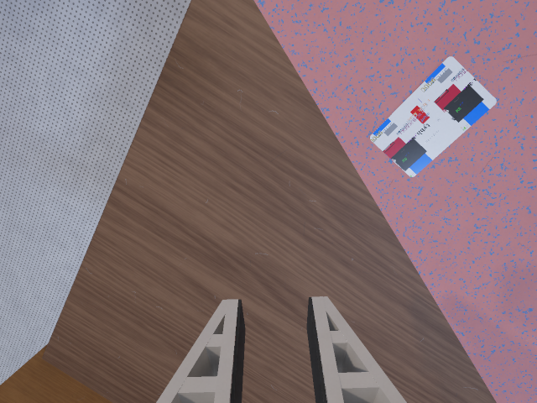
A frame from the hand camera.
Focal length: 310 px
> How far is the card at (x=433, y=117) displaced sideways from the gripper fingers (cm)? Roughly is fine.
14cm right
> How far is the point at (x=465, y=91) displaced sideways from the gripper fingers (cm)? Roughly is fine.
16cm right
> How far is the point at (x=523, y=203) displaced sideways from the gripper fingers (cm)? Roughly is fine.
22cm right
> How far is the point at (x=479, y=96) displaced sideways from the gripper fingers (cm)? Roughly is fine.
17cm right
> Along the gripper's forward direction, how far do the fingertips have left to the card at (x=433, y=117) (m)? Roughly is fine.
~0.19m
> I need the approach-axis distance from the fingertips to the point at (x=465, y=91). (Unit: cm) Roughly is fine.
~19cm
